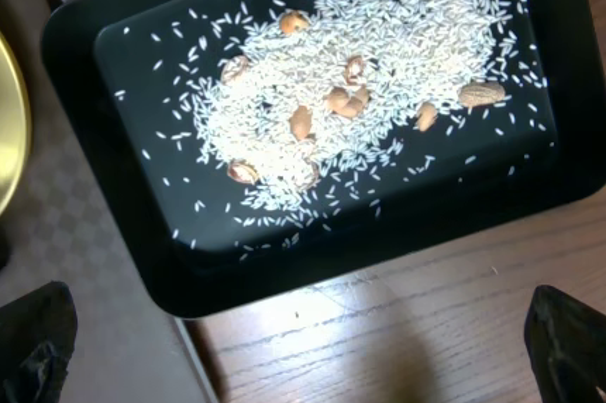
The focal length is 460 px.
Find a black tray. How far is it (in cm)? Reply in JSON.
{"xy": [462, 199], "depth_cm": 28.6}
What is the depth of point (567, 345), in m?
0.081
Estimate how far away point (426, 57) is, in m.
0.268
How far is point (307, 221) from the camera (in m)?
0.294
